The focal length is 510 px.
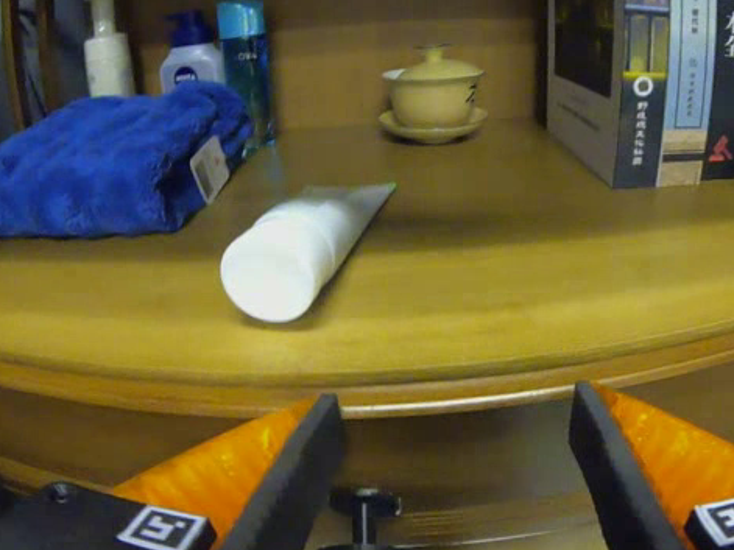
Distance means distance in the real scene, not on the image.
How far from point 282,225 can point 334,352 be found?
0.061 m

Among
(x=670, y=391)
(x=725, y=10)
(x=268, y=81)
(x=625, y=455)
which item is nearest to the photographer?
(x=625, y=455)

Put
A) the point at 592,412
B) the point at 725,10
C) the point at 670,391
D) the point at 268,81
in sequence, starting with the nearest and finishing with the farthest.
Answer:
the point at 592,412, the point at 670,391, the point at 725,10, the point at 268,81

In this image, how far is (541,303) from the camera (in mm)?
198

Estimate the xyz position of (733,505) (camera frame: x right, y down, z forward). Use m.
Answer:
(0.061, 0.052, 0.065)

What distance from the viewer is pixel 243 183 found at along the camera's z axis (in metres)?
0.358

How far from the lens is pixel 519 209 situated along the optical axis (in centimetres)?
27.8

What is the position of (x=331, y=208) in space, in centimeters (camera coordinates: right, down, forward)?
(-1.8, -3.6, 24.3)

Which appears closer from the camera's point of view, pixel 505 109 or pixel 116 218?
pixel 116 218

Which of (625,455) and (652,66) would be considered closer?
(625,455)

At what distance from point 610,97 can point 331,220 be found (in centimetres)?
19.4

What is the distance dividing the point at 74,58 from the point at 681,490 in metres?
0.545

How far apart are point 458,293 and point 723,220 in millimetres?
165

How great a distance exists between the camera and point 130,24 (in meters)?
0.416

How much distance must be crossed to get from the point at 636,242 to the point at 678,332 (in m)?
0.079

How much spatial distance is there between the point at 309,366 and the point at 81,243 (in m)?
0.194

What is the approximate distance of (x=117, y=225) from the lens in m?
0.269

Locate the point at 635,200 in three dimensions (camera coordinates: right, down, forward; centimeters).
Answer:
(15.9, -4.8, 27.2)

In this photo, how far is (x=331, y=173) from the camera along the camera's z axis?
0.357m

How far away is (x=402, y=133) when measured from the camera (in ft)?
1.332

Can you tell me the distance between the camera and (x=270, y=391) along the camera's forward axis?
0.179 meters

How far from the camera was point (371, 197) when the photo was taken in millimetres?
299
